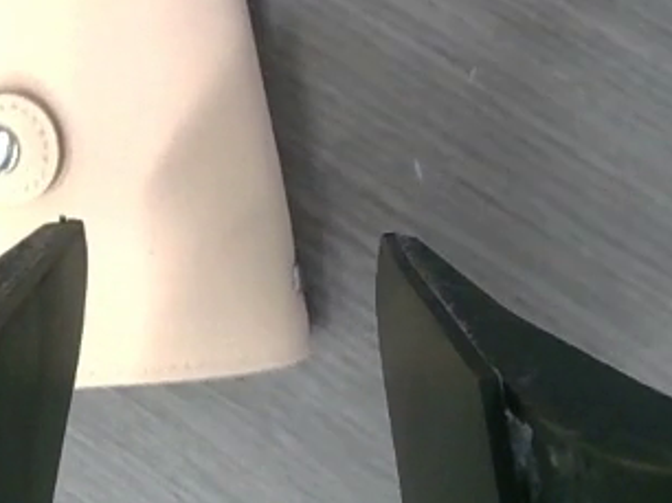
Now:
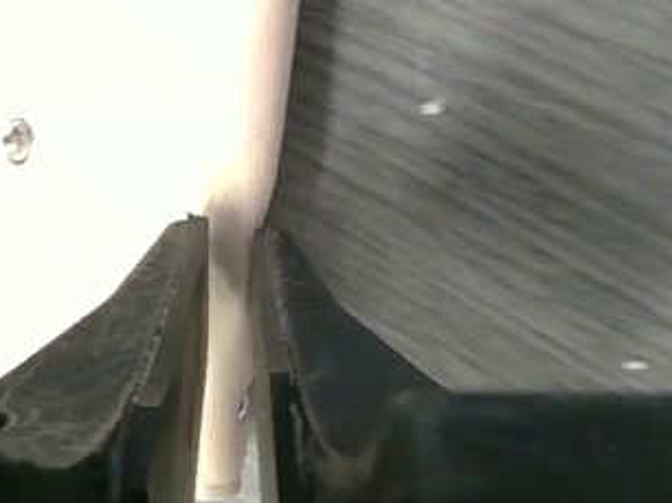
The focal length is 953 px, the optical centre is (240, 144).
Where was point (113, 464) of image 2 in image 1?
on the gripper
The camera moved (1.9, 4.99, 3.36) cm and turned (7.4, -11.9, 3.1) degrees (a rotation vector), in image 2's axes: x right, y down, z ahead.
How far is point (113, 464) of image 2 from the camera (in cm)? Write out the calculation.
In image 1: it moves with the camera, so can't triangulate
Estimated depth ~ 6.4 cm
